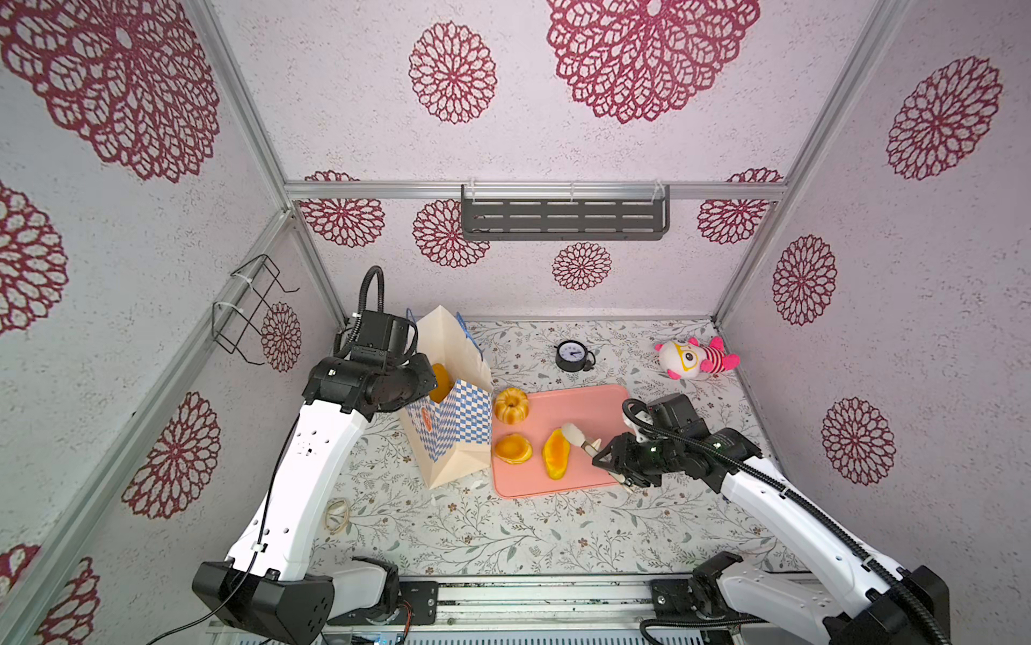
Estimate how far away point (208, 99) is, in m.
0.737
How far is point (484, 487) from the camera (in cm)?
90.1
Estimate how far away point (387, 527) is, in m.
0.847
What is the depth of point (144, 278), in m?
0.607
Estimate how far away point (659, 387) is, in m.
1.079
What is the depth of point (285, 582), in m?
0.379
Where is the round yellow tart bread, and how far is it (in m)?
(514, 449), 0.907 m
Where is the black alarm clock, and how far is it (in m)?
(572, 356), 1.115 m
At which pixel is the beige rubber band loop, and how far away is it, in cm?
(334, 500), 85.6 cm
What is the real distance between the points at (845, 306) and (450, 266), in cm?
93.3
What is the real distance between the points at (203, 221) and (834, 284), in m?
1.254
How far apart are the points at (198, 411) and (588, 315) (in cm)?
100.4
